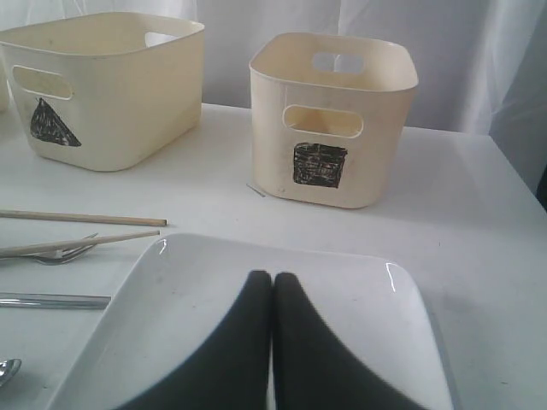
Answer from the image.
farther one between the white plate seen at (359, 299) and the point at (176, 60) ... The point at (176, 60)
Euclidean the white plate seen at (359, 299)–the point at (176, 60) ... 384 mm
Euclidean the point at (170, 147)–the point at (394, 142) ... 320 mm
depth at the point at (170, 147) ... 607 mm
camera-to-point at (118, 244) distance ... 410 mm
camera proximity the point at (85, 91) vs the point at (490, 67) ... The point at (85, 91)
